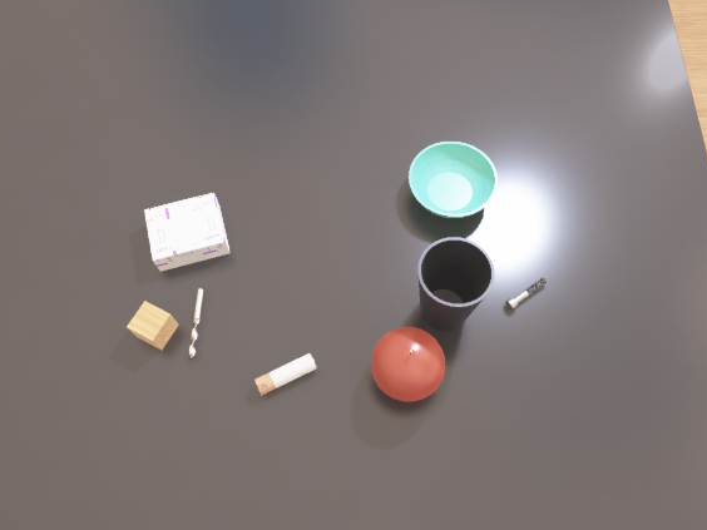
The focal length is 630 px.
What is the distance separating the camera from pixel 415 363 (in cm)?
61.4

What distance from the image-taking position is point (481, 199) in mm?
752

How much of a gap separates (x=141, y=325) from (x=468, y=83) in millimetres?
521

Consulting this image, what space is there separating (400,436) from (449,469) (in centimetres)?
5.8

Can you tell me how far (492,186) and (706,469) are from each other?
14.66 inches

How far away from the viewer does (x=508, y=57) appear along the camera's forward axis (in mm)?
864

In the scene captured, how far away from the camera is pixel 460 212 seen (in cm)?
75.3

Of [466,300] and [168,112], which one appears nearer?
[466,300]

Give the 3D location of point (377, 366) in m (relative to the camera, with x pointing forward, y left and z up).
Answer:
(0.629, -0.025, -0.102)

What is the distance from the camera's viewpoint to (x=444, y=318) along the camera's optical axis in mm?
647

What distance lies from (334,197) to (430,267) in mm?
178

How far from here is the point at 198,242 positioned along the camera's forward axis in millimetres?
716

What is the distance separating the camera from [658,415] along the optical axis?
0.658 metres

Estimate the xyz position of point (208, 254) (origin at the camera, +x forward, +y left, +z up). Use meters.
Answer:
(0.732, 0.169, 0.012)

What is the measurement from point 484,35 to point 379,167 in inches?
10.41

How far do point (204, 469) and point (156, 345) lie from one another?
0.467 feet

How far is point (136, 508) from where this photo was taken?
62.7 cm

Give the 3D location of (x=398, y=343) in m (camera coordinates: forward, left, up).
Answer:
(0.624, -0.044, -0.078)

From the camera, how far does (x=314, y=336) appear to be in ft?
2.296
